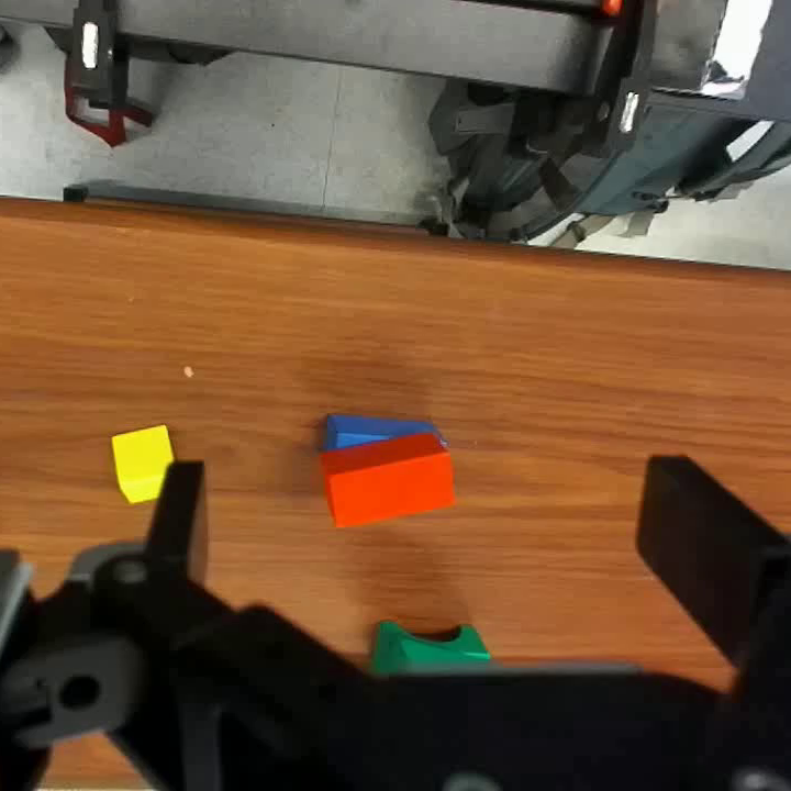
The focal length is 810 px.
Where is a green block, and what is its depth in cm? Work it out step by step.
Pixel: (402, 655)
Endpoints: (372, 647), (485, 647)
Apparent span = 485 − 372 = 113 px
Physical span ≈ 6.7 cm
Depth = focal length × physical span ÷ apparent span = 810 × 6.7 ÷ 113 = 48.0 cm
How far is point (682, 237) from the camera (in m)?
1.351
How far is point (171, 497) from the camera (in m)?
0.137
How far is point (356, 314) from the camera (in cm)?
42.8
